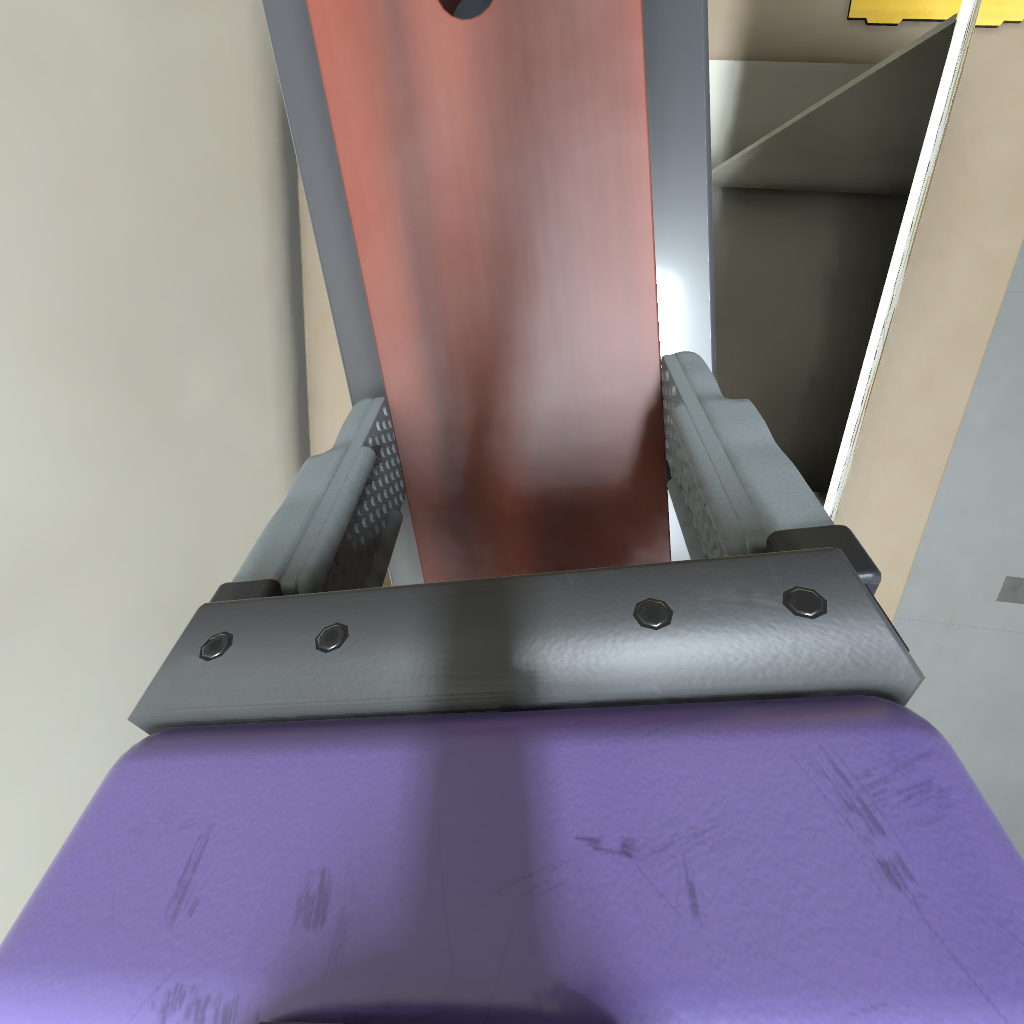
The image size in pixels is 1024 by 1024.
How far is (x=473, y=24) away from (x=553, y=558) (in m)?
0.139

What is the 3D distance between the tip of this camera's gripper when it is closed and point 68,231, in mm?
295

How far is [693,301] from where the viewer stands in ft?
0.477

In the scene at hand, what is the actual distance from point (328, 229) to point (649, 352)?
0.346 ft

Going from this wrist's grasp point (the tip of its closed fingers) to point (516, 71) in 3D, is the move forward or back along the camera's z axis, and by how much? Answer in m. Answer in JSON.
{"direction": "back", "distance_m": 0.032}

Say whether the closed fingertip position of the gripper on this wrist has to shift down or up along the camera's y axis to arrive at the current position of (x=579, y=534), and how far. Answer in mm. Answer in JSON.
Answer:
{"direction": "down", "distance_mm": 36}

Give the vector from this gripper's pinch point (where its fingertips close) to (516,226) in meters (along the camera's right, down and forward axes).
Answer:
(-0.003, -0.046, -0.022)

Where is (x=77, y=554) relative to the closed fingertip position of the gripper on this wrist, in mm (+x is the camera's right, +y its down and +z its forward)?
(-260, 54, 136)

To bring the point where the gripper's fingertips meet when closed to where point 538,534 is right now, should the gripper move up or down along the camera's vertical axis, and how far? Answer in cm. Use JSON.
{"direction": "down", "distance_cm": 3.6}

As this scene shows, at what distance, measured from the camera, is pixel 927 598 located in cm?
127.0

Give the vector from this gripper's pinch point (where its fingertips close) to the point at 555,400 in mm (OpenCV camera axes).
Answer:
(8, -3, -10)

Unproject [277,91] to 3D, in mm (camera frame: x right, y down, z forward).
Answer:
(-204, -366, 423)

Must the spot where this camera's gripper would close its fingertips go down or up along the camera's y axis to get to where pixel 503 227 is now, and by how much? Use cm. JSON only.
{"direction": "up", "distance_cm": 4.6}

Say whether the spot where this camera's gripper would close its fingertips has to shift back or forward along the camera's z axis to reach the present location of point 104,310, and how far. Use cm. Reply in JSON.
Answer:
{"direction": "forward", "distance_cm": 13.7}

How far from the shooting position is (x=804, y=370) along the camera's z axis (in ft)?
1.435

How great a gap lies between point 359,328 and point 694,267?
105mm

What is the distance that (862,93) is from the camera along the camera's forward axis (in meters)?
0.263

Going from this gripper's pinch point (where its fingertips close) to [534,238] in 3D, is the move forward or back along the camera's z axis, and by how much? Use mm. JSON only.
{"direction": "back", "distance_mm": 22}

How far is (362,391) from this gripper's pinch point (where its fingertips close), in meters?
0.057

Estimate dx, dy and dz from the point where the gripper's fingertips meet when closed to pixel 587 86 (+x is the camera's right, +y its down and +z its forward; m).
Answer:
(0.014, -0.074, -0.032)
